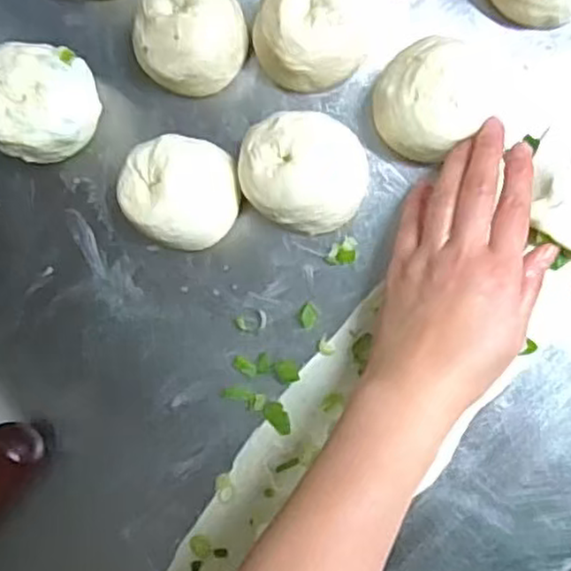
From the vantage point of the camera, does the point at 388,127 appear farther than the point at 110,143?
No

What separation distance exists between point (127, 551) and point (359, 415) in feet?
0.69

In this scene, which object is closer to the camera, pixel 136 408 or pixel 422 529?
pixel 422 529

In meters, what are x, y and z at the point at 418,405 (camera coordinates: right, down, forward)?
(0.068, 0.061, 0.353)

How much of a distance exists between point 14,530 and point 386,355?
29.8cm

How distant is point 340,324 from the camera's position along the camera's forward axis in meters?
0.44

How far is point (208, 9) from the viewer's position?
1.434ft

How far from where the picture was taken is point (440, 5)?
44.4 centimetres

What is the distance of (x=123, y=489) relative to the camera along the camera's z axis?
465 mm

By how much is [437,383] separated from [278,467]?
0.447 feet

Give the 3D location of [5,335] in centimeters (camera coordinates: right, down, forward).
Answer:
(-19.4, 3.5, 49.0)

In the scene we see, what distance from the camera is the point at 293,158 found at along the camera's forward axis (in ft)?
1.36

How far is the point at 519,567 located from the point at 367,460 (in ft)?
0.51

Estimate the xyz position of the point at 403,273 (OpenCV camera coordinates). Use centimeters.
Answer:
(6.7, -0.6, 39.3)

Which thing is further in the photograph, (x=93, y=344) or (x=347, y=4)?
(x=93, y=344)

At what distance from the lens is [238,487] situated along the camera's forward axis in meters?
0.45

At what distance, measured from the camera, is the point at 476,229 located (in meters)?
0.38

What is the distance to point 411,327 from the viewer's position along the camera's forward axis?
0.38 m

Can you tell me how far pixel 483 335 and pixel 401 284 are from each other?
0.06m

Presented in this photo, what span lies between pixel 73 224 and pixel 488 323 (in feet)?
0.93

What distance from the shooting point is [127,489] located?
1.524 feet
